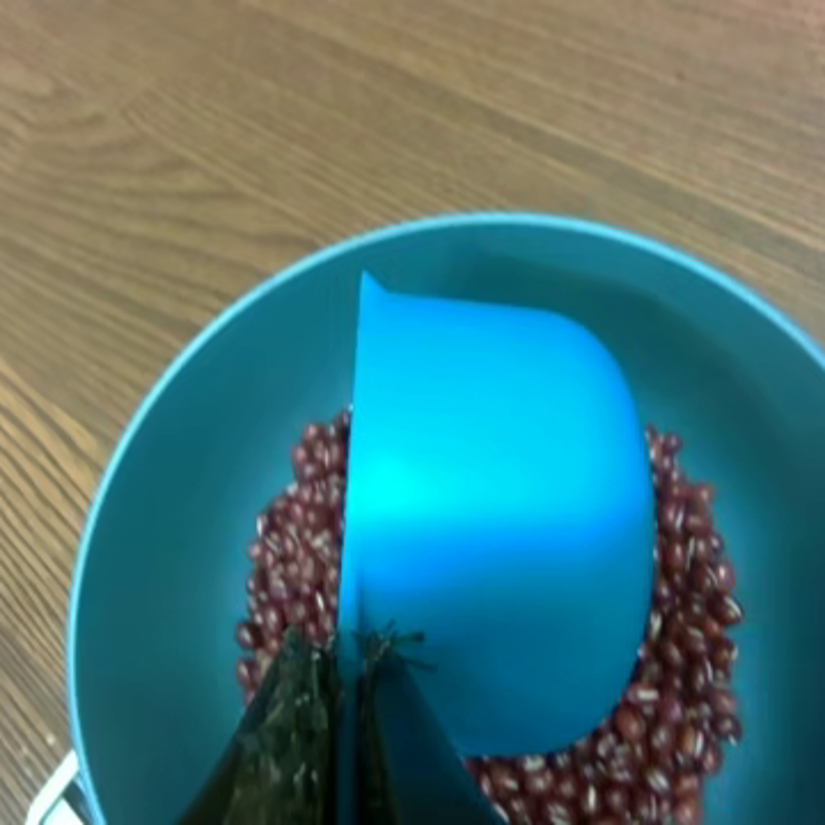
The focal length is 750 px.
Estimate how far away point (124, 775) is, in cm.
15.3
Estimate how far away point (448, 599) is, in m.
0.098
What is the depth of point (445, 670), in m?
0.101
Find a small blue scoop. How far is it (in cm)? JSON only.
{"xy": [498, 505], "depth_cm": 9.9}
